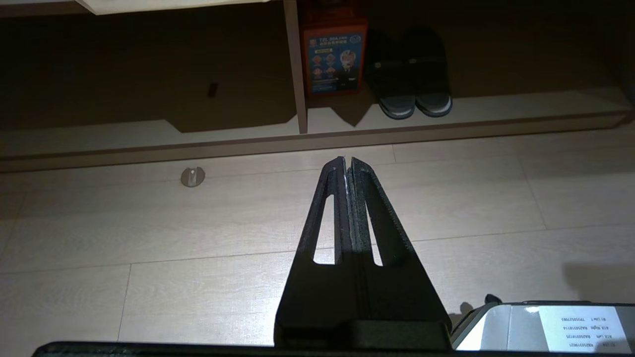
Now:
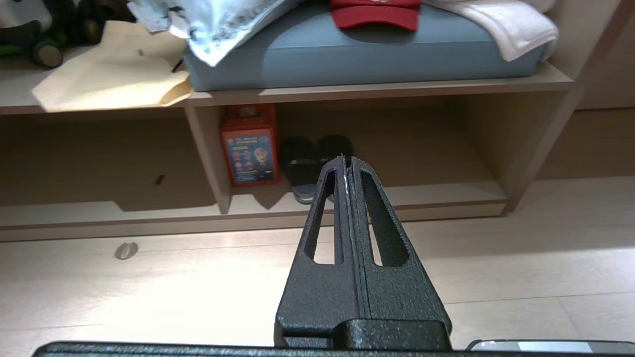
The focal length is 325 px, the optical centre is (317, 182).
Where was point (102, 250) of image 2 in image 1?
[165, 176]
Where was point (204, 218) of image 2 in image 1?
[279, 139]
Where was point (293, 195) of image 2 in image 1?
[381, 107]
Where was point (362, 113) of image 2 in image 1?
out of view
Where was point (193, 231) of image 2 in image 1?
[263, 152]
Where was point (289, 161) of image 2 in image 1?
[373, 65]
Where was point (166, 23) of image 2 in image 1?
out of view
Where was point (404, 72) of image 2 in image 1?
out of view
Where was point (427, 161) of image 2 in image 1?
[534, 61]
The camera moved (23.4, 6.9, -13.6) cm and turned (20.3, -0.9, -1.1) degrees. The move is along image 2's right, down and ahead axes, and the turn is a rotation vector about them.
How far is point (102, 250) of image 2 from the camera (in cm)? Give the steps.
Same point in image 1: (165, 176)
Lens distortion: small
Without the rotation = (165, 176) rotated by (-20.3, 0.9, 1.1) degrees = (162, 292)
Shift in x = 162 − 102 = 60 px
Pixels from centre = 162 − 317 = -155 px
Depth = (focal length × move right − pixels from centre × move ahead) ÷ shift = (325 × 23.4 − (-155) × (-13.6)) ÷ 60 = (7605 − 2108) ÷ 60 = 5497 ÷ 60 = 91.6 cm
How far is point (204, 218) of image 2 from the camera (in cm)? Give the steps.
Same point in image 1: (279, 139)
Lens distortion: small
Without the rotation = (279, 139) rotated by (-20.3, 0.9, 1.1) degrees = (283, 255)
Shift in x = 283 − 204 = 79 px
Pixels from centre = 283 − 317 = -34 px
Depth = (focal length × move right − pixels from centre × move ahead) ÷ shift = (325 × 23.4 − (-34) × (-13.6)) ÷ 79 = (7605 − 462.4) ÷ 79 = 7142.6 ÷ 79 = 90.4 cm
